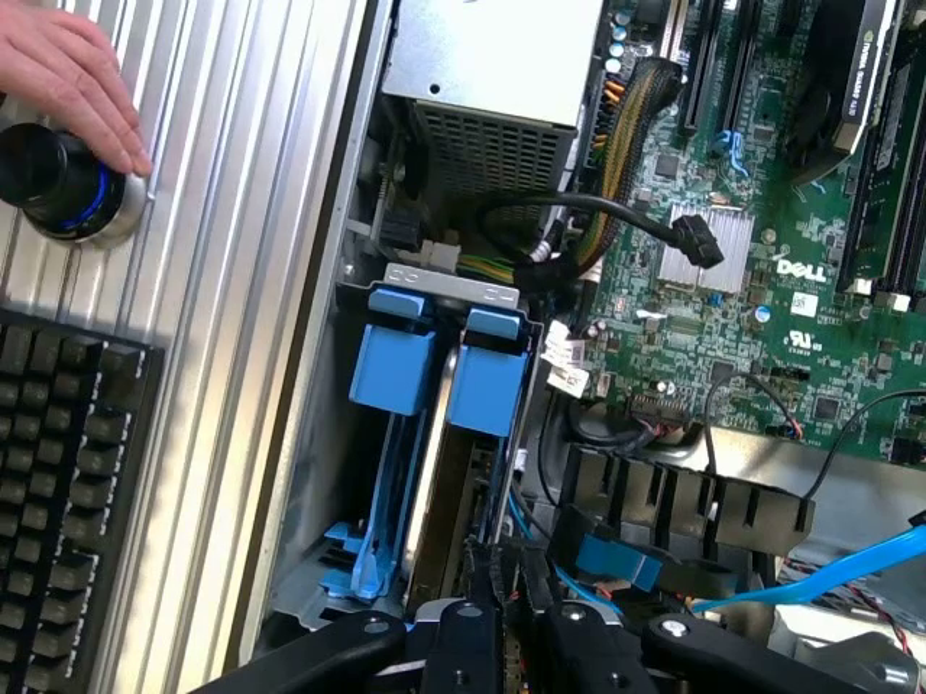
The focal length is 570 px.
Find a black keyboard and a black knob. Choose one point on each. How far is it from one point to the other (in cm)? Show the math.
Black keyboard: at (78, 389), depth ≈ 32.3 cm
Black knob: at (68, 194), depth ≈ 31.7 cm
Gap in the image plane ≈ 11.0 cm
Depth gap = 32.3 - 31.7 = 0.6 cm
Total distance = √(gap in the image plane² + depth gap²) = √(11.0² + 0.6²) = 11.0 cm
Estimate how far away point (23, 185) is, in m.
0.307
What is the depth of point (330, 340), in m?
0.190
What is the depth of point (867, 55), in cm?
24.3
